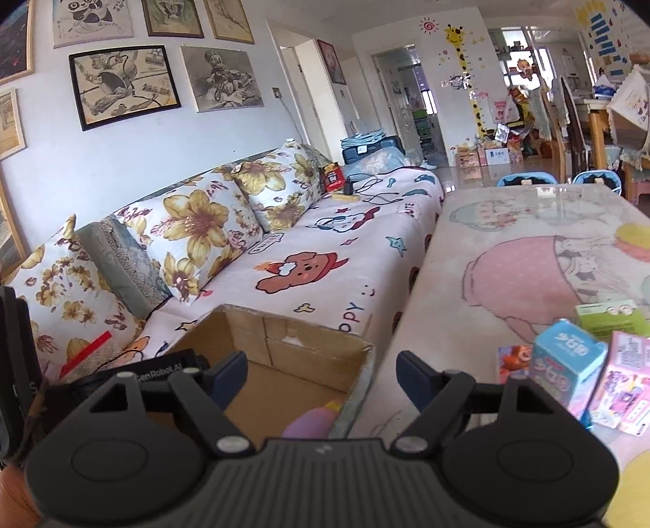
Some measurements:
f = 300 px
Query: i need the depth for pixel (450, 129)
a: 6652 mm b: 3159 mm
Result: b: 3159 mm
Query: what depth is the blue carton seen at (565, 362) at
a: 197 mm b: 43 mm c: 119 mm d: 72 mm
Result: c: 119 mm
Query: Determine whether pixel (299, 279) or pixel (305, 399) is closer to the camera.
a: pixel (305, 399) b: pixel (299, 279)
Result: a: pixel (305, 399)
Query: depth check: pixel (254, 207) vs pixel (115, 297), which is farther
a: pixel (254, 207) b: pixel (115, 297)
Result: a: pixel (254, 207)
